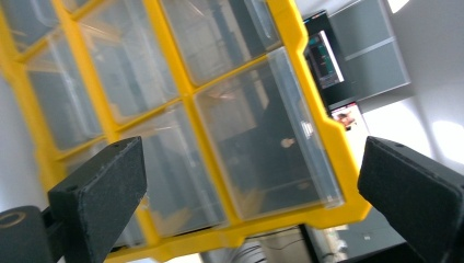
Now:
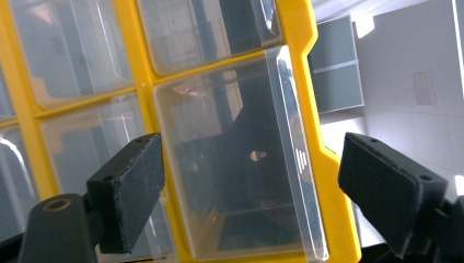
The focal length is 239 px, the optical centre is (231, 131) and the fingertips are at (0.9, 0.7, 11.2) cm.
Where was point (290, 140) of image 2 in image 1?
[296, 115]
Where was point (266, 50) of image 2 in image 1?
[270, 53]
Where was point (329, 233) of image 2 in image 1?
[342, 183]
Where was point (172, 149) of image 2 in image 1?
[216, 146]
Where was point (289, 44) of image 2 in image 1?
[286, 45]
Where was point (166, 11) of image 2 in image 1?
[192, 31]
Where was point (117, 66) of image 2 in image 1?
[164, 84]
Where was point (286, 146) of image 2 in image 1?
[293, 121]
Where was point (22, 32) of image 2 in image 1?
[98, 73]
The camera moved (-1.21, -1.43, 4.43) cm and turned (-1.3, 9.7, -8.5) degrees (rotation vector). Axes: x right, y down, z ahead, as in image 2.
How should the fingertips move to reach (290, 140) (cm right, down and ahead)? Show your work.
Match in image 1: (296, 115)
Lens distortion: small
With the camera's turn undone = (296, 115) rotated by (1.3, -9.7, 8.5) degrees = (256, 117)
Shift in x = 256 − 290 = -34 px
Pixels from centre = 256 − 231 = 25 px
Depth = (focal length × move right − pixels from centre × move ahead) ÷ shift = (239 × (-1.21) − 25 × 4.43) ÷ (-34) = (-289.19 − 110.75) ÷ (-34) = -399.94 ÷ (-34) = 11.8 cm
Right of the camera = (x − centre x) × depth ÷ focal length = (290 − 231) × 11.8 ÷ 239 = 2.9 cm
Down from the camera = (y − centre y) × depth ÷ focal length = (140 − 131) × 11.8 ÷ 239 = 0.4 cm
Offset = (right, down, depth) − fingertips = (2.9, 0.4, 11.8) − (0.9, 0.7, 11.2) = (2.0, -0.3, 0.6) cm
If I closed now, would that point be between the fingertips? maybe
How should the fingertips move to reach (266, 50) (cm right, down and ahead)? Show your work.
Match in image 1: (270, 53)
Lens distortion: small
With the camera's turn undone = (270, 53) rotated by (1.3, -9.7, 8.5) degrees = (241, 52)
Shift in x = 241 − 266 = -25 px
Pixels from centre = 241 − 231 = 10 px
Depth = (focal length × move right − pixels from centre × move ahead) ÷ shift = (239 × (-1.21) − 10 × 4.43) ÷ (-25) = (-289.19 − 44.3) ÷ (-25) = -333.49 ÷ (-25) = 13.3 cm
Right of the camera = (x − centre x) × depth ÷ focal length = (266 − 231) × 13.3 ÷ 239 = 1.9 cm
Down from the camera = (y − centre y) × depth ÷ focal length = (50 − 131) × 13.3 ÷ 239 = -4.5 cm
Offset = (right, down, depth) − fingertips = (1.9, -4.5, 13.3) − (0.9, 0.7, 11.2) = (1.0, -5.2, 2.1) cm
If I closed now, would that point be between the fingertips? no
